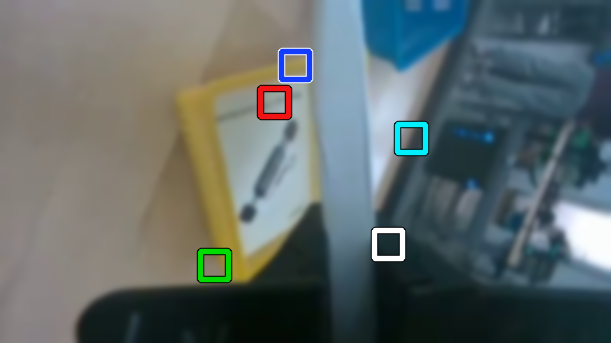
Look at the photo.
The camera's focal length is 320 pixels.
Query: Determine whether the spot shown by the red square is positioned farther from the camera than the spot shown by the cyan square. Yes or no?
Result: no
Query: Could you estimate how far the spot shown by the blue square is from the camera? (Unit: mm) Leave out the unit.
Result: 207
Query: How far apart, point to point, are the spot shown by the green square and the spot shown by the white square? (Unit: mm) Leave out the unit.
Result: 189
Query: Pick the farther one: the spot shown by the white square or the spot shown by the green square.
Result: spot shown by the green square
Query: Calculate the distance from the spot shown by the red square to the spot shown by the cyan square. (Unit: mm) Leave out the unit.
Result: 261
